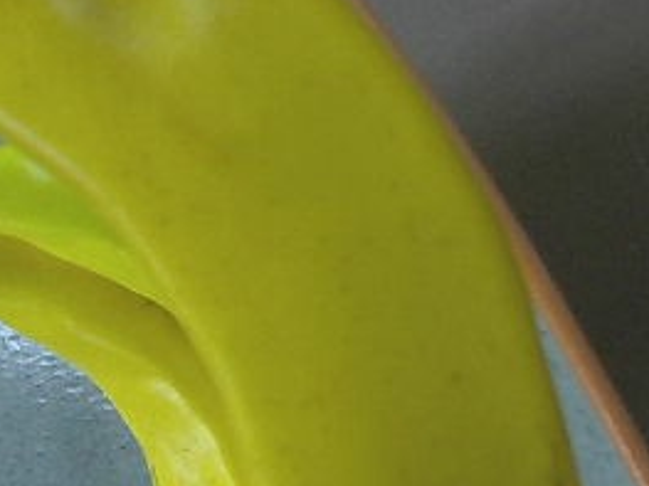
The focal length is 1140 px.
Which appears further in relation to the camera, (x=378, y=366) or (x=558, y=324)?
(x=558, y=324)

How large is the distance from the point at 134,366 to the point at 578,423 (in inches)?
3.69

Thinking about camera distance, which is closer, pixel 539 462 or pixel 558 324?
pixel 539 462

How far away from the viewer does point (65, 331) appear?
24.3 centimetres

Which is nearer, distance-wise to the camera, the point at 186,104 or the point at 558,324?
the point at 186,104

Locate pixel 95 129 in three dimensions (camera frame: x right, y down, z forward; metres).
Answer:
(-0.024, -0.012, 0.120)

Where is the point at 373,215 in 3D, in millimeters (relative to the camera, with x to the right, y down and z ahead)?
(5, -3, 114)

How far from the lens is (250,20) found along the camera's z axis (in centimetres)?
11.8

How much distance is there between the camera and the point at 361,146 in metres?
0.116

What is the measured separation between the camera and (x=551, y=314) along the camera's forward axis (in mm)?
204

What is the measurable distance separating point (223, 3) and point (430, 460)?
0.051 metres

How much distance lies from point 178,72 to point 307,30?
0.046 feet

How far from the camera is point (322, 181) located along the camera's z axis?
0.115 meters

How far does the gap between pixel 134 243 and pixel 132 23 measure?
0.076ft

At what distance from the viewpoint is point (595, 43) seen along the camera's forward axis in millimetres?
249

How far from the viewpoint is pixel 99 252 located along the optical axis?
22.0 cm

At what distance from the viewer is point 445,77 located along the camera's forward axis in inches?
10.89

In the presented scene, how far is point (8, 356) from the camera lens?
336mm

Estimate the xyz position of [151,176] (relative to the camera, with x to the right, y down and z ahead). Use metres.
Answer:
(-0.018, -0.007, 0.119)

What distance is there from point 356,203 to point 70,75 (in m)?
0.034
